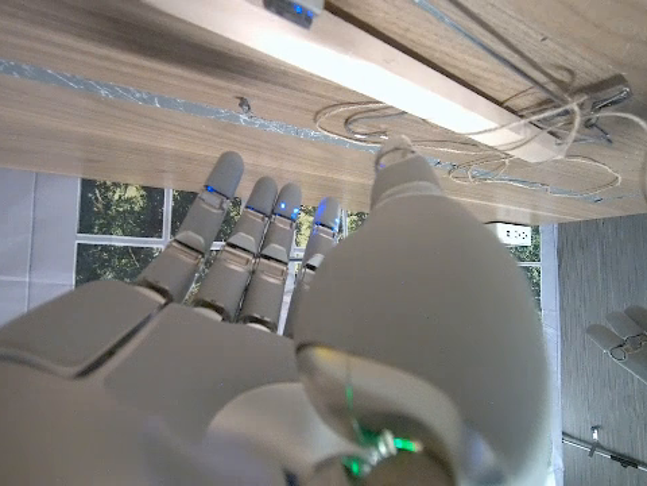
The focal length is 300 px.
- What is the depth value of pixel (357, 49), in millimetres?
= 167
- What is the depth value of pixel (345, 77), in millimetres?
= 180
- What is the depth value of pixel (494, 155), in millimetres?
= 349
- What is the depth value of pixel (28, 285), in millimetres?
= 356
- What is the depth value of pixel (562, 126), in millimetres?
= 276
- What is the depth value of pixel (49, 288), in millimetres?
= 367
